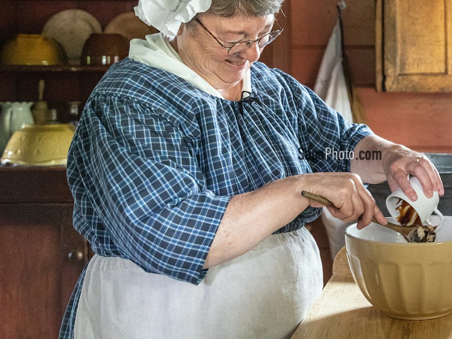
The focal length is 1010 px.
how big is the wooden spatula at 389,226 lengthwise Based on the photo, the length of the wooden spatula at 389,226 is estimated at 0.30 m.
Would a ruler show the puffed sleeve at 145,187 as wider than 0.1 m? yes
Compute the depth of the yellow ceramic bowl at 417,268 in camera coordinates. From the lens, the yellow ceramic bowl at 417,268 is about 1.99 m away.
